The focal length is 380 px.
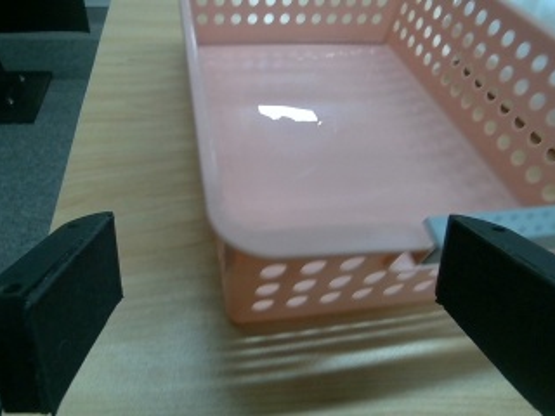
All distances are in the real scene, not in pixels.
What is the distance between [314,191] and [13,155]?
115.7 cm

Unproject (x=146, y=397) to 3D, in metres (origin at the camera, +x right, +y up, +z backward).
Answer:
(-0.055, -0.079, -0.152)

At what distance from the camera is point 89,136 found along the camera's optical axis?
0.245m

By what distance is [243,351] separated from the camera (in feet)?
0.556

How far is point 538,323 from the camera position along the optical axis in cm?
7.1

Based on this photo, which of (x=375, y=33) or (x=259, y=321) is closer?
(x=259, y=321)

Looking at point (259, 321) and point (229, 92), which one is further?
point (229, 92)

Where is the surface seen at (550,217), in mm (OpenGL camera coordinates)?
(87, -3, -127)

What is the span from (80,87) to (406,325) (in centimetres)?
144.4

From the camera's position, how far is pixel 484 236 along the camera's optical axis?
0.279ft

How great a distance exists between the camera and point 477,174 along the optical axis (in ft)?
0.869

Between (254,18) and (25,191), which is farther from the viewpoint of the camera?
(25,191)

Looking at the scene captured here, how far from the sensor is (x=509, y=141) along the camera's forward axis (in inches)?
9.98

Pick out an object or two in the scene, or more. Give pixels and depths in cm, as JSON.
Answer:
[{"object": "basket", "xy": [330, 148], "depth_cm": 26.4}]

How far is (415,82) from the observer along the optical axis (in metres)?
0.334

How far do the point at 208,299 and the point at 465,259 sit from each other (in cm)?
12.6

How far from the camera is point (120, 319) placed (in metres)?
0.171

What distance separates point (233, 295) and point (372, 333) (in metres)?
0.076
